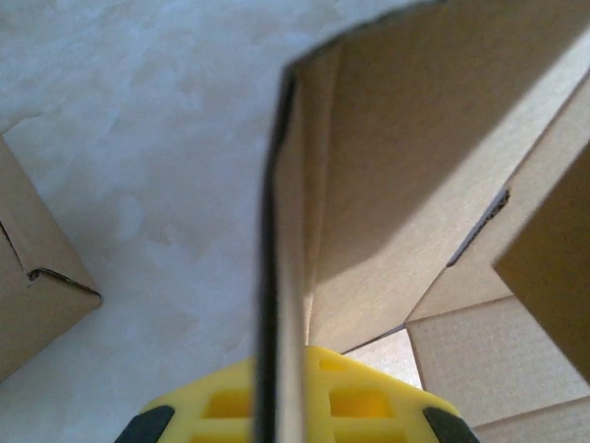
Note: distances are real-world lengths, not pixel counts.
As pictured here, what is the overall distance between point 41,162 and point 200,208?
0.341 ft

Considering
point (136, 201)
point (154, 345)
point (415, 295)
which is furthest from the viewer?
point (136, 201)

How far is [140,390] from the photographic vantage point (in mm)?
177

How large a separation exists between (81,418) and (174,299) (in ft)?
0.216

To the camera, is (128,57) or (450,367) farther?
(128,57)

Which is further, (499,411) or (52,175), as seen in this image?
(52,175)

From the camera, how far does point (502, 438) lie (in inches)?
6.36

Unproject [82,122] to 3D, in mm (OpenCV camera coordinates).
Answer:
(-131, -61, 238)

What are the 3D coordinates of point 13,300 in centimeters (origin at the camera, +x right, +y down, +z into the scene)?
(-10.9, 3.0, 14.7)

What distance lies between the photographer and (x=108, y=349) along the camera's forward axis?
184 millimetres

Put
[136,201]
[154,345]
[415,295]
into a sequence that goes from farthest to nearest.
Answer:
[136,201] > [154,345] > [415,295]

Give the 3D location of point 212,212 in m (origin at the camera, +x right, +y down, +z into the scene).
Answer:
(-0.045, -0.005, 0.210)

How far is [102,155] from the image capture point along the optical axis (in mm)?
227

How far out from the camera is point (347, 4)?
26.8 cm

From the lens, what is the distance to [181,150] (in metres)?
0.227

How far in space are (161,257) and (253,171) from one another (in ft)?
0.225

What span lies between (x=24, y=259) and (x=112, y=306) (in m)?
0.053

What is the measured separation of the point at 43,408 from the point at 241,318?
0.099 m

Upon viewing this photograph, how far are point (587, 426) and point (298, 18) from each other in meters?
0.278

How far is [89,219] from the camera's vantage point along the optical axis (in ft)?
0.694

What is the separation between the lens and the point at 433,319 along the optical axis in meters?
0.181

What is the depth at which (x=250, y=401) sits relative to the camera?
0.071 m

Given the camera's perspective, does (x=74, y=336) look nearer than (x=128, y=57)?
Yes
